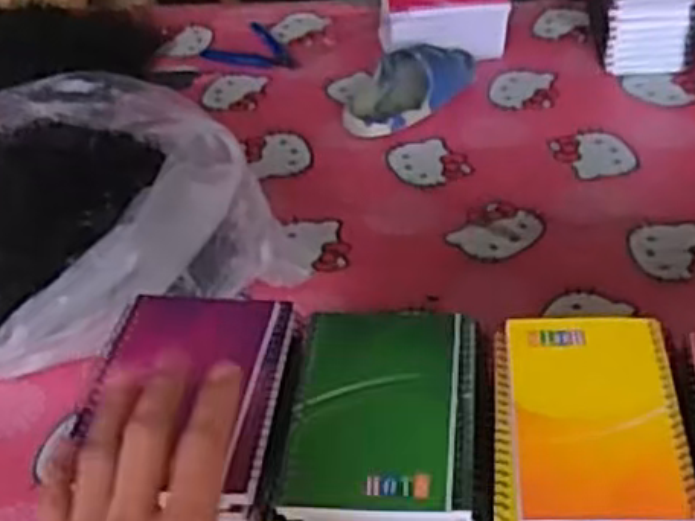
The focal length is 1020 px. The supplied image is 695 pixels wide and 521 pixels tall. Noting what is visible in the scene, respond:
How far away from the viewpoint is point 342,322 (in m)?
0.56

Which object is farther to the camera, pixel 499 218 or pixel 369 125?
pixel 369 125

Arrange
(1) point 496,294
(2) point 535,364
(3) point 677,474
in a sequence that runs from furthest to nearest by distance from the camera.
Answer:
(1) point 496,294, (2) point 535,364, (3) point 677,474

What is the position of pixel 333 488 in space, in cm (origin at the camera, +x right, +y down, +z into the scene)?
(-0.7, 10.5, 47.1)

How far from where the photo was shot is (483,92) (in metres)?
1.12

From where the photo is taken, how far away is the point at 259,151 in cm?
108.5

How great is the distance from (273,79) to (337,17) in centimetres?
16.3

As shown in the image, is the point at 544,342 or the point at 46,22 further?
the point at 46,22

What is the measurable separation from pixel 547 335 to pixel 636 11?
25.41 inches

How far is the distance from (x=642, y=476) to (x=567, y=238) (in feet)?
1.51

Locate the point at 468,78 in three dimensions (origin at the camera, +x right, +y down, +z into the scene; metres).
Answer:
(0.134, -0.201, 1.129)

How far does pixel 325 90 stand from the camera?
1149 millimetres

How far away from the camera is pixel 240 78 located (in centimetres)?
120.6

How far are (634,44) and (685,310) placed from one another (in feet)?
1.25

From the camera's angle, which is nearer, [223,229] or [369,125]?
[223,229]

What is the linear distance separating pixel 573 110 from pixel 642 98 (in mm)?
79

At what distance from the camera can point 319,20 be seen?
1299mm

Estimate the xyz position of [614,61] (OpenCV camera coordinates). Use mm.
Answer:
(292, -217, 1111)

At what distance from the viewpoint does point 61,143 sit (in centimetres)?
91.4

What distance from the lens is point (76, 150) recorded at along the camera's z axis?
2.965 feet

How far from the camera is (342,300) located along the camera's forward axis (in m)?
0.86

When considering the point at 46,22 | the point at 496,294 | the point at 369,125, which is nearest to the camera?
the point at 496,294

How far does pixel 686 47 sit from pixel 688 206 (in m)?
0.25
